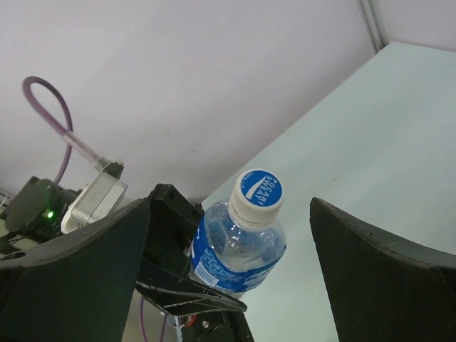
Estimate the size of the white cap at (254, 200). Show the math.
Actual size ≈ 4.0 cm
Edge pixels: (242, 226), (269, 172)
Size in pixels = sqrt((269 - 242)^2 + (226 - 172)^2) = 60 px
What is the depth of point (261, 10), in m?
0.668
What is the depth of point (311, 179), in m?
0.645
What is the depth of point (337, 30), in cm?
75.4
